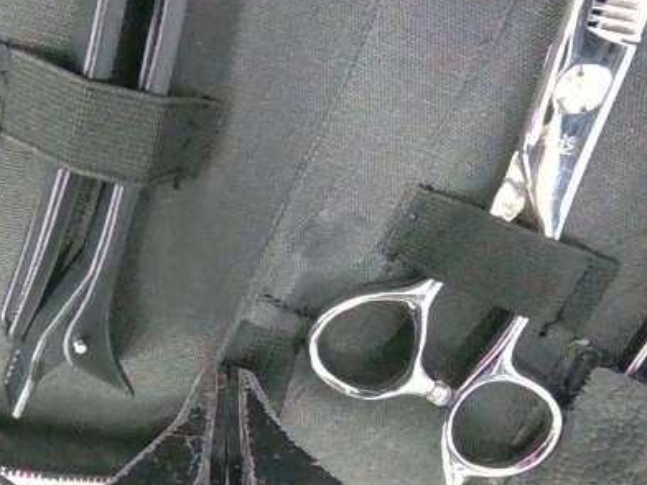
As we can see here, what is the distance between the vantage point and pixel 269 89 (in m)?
0.126

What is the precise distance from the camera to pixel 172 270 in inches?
5.47

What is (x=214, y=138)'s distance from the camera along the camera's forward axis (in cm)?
12.8

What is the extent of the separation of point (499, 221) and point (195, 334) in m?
0.069

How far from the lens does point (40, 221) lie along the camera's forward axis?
123 millimetres

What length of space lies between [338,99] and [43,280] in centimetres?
7.0

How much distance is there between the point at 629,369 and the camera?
13.9 cm

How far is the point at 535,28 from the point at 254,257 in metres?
0.068

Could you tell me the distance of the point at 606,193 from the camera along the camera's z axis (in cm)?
13.3

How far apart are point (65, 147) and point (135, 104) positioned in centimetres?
1.4

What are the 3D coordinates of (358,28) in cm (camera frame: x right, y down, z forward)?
(0.6, -4.0, 12.6)

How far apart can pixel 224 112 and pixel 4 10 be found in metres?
0.043

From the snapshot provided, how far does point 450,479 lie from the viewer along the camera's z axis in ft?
0.476

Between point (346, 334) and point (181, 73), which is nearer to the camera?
point (181, 73)

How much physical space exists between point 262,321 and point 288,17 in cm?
6.3

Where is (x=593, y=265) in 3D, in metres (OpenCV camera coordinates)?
(0.052, 0.005, 0.134)

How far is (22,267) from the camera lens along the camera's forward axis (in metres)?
0.129

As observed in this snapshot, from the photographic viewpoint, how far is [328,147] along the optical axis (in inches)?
5.20

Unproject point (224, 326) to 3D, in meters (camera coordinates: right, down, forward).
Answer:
(-0.022, 0.019, 0.144)

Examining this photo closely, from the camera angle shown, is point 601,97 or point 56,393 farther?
point 56,393
